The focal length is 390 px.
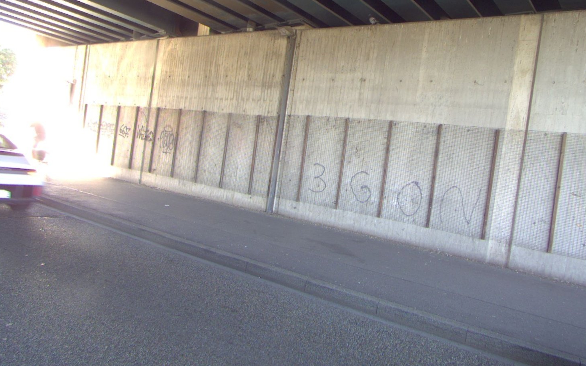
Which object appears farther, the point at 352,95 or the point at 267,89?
the point at 267,89

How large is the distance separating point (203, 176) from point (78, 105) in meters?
7.45

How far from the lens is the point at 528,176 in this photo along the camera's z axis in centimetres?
671

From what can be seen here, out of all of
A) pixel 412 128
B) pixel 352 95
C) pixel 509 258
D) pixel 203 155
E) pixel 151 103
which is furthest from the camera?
pixel 151 103

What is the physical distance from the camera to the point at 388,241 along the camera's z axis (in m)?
8.11

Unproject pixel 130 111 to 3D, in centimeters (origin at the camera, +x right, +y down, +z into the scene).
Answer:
(-542, -232, 1368)

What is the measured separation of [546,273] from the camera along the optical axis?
653cm

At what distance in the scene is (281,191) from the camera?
9.92m

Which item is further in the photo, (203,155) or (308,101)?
(203,155)

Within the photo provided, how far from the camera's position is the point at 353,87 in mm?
8800

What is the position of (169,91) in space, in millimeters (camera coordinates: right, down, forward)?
(-3815, -2751, 12542)

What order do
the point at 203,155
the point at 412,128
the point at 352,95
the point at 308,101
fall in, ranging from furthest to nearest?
the point at 203,155, the point at 308,101, the point at 352,95, the point at 412,128

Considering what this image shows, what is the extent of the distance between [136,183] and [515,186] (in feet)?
36.6

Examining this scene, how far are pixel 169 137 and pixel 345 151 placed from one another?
243 inches

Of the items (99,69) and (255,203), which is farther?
(99,69)

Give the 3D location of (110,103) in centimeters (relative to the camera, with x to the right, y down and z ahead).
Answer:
(-639, -273, 1439)

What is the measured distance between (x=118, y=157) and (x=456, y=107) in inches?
441

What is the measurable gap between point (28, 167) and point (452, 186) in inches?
298

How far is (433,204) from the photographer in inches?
301

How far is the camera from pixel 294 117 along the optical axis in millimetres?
9713

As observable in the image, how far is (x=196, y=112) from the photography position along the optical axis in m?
11.8

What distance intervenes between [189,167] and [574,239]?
961cm

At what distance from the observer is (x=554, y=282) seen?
6296mm
